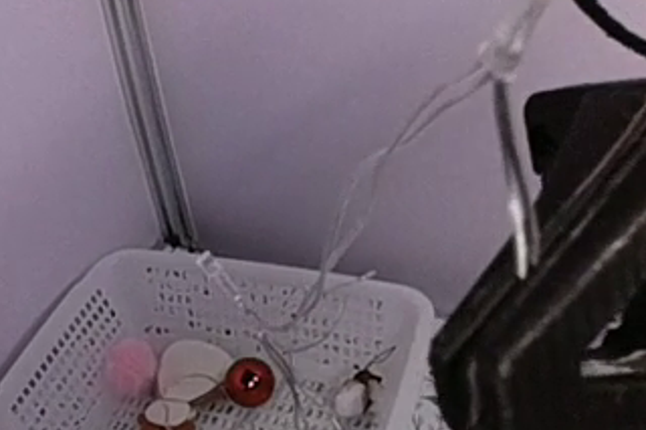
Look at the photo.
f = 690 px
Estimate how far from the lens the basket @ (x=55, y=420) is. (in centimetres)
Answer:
59.4 cm.
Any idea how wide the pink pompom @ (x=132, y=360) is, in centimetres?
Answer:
5.0 cm.
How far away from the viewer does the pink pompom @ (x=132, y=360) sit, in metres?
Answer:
0.650 m.
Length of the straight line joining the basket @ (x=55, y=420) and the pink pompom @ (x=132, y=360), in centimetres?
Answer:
9.8 cm.
